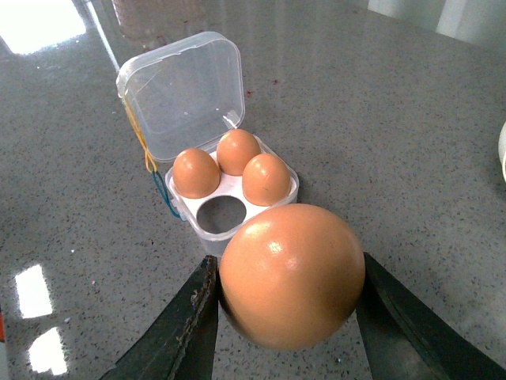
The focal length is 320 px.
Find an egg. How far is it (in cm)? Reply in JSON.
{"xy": [292, 267], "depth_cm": 7.7}
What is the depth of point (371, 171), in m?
0.321
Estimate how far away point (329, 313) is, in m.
0.078
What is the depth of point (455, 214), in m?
0.274
